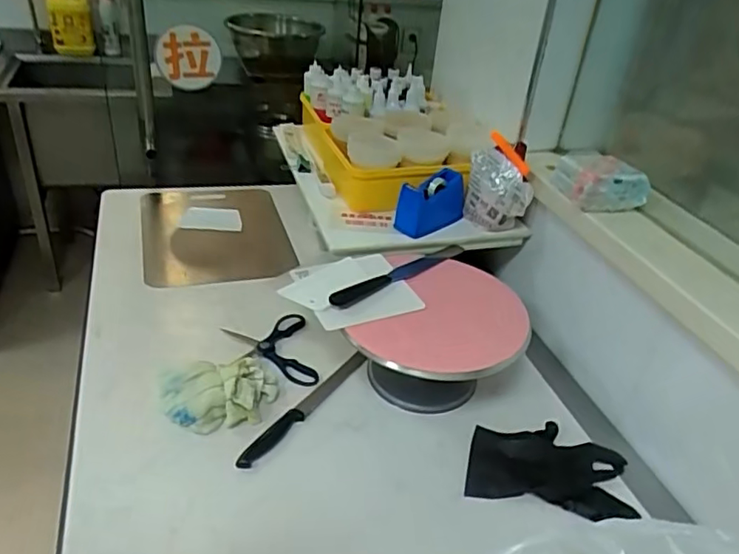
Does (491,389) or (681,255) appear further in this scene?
(491,389)

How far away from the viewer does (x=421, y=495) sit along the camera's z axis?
0.775m

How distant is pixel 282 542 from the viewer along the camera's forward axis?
2.377 ft

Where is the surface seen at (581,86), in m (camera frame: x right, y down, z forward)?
(0.390, -0.350, 1.074)

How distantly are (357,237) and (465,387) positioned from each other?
0.311m

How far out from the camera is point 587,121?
1132 mm

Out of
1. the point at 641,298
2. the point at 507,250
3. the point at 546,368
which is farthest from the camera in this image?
the point at 507,250

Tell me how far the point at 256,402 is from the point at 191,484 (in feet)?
0.455

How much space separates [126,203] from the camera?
1351 millimetres

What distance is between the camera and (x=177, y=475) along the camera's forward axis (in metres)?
0.783

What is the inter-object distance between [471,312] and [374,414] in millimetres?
211

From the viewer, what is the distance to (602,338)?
993 millimetres

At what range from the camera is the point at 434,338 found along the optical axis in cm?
84.4

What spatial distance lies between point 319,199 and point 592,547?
0.810 meters

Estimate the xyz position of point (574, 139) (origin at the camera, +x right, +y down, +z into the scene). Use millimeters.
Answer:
(405, -271, 1153)

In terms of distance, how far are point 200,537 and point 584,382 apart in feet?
2.208

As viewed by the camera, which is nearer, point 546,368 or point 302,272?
point 302,272

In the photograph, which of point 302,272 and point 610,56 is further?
point 610,56

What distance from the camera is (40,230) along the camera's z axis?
2508 mm

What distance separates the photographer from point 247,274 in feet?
3.846

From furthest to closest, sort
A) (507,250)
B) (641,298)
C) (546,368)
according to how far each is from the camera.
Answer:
1. (507,250)
2. (546,368)
3. (641,298)

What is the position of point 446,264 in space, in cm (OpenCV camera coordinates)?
(13.0, -2.2, 99.2)

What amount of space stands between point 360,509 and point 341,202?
21.67 inches
